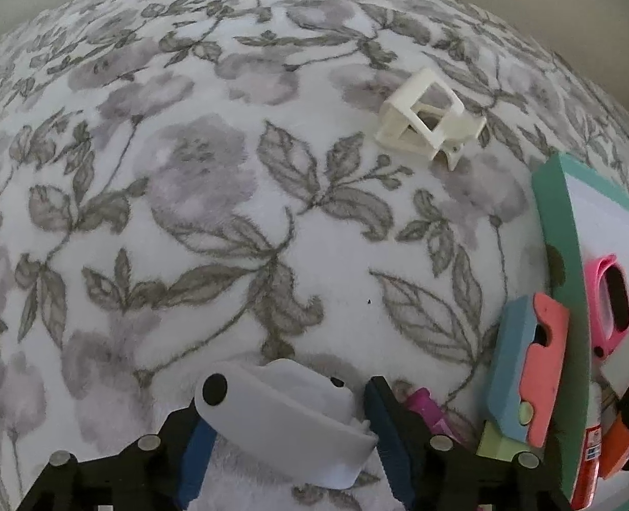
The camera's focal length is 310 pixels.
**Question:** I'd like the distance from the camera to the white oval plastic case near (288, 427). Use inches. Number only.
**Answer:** 2.9

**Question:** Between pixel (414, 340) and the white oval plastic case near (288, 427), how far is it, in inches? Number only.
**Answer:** 2.9

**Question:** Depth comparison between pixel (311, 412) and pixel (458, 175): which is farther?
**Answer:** pixel (458, 175)

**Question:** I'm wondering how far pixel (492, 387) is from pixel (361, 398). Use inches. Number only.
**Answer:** 2.3

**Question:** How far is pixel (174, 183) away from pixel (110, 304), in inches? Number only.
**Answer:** 2.6

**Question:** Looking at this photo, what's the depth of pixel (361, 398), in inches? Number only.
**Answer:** 4.6

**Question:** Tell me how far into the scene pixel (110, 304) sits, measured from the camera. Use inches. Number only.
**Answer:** 4.7

